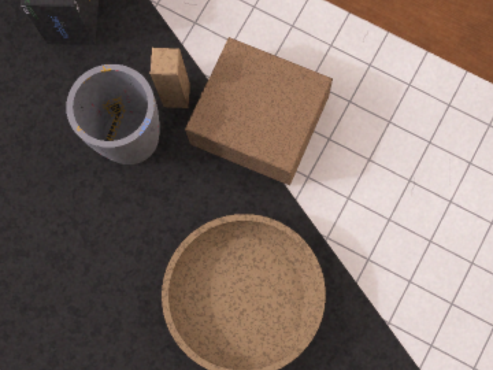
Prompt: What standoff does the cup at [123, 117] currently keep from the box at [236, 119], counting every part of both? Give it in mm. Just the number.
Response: 17

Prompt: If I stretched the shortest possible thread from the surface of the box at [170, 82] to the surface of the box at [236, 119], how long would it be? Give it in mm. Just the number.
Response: 12

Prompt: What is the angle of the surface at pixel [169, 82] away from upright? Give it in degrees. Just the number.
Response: 0

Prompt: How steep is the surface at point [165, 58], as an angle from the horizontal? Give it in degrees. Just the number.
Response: 0

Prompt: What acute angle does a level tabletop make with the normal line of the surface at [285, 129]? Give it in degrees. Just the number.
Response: 90

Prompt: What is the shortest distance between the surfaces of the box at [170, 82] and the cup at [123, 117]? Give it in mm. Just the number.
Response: 5

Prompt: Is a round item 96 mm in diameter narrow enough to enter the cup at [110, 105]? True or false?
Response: False

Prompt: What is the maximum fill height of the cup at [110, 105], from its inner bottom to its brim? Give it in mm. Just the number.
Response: 50

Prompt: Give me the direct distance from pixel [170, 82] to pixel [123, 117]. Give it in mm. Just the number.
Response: 52

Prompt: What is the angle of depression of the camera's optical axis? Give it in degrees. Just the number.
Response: 74

